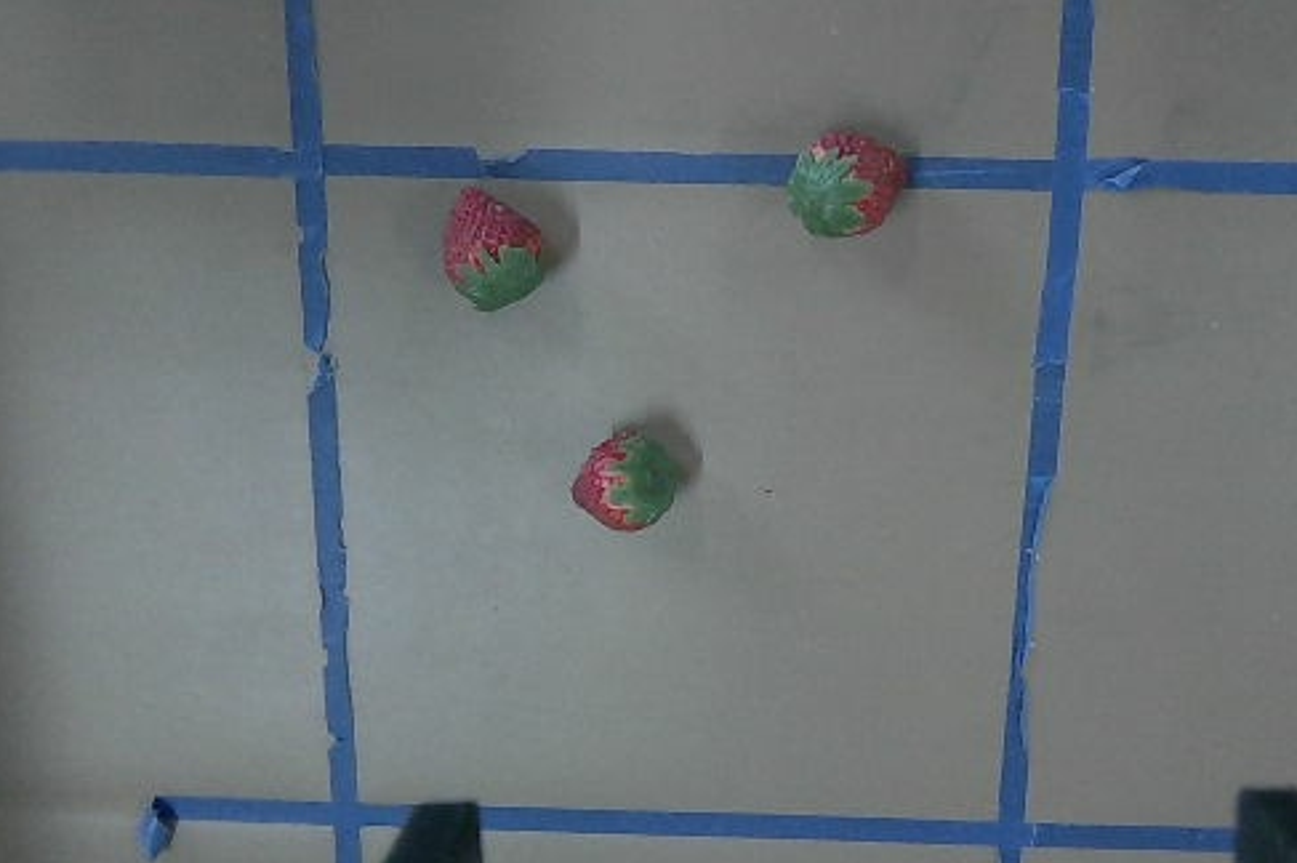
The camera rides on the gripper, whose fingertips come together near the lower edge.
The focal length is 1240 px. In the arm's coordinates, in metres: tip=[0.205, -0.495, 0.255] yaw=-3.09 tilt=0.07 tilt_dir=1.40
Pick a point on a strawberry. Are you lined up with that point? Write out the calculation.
Strawberry: pixel (845, 182)
Spot straight below the gripper: (812, 420)
Error right in the picture ≈ 0.010 m
Error up in the picture ≈ 0.079 m
Picture right, in the arm's axes = (cos(yaw), sin(yaw)) = (cos(-3.09), sin(-3.09)) = (-0.999, -0.052)
Picture up, in the arm's axes = (-sin(yaw), cos(yaw)) = (0.052, -0.999)
Move = error right × picture right + error up × picture up = 0.010 × (-0.999, -0.052) + 0.079 × (0.052, -0.999) = (-0.006, -0.079) m
Target = tip + move = (0.205, -0.495) + (-0.006, -0.079) = (0.199, -0.574) m
Distance to move = √((-0.006)² + (-0.079)²) = 0.079 m
Lined up (within 0.02 m)? 0.079 ≥ 0.02, so no
